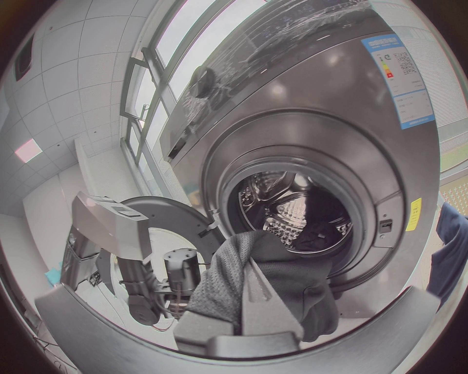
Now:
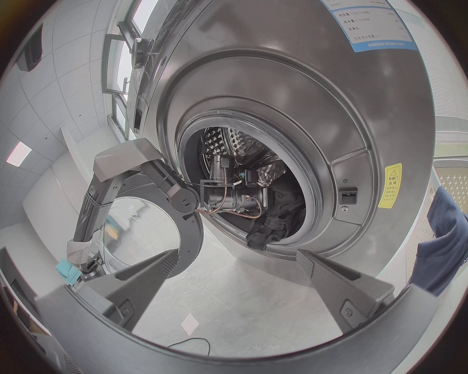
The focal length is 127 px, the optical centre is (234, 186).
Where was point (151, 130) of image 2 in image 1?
[193, 163]
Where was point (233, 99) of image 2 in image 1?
[306, 150]
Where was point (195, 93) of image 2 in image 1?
[265, 138]
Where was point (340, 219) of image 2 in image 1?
[377, 246]
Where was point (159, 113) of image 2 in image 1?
[212, 149]
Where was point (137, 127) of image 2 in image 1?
[171, 156]
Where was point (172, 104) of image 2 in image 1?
[231, 142]
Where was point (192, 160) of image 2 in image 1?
[233, 197]
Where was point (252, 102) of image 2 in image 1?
[324, 155]
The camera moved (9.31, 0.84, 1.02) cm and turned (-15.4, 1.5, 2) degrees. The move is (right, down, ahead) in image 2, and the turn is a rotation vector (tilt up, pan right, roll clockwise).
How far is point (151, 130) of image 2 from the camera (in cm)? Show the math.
Match in image 1: (193, 163)
Lens distortion: too large to triangulate
Depth ≈ 26.8 cm
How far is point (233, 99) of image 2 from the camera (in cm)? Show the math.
Match in image 1: (306, 150)
Lens distortion: too large to triangulate
Depth ≈ 12.8 cm
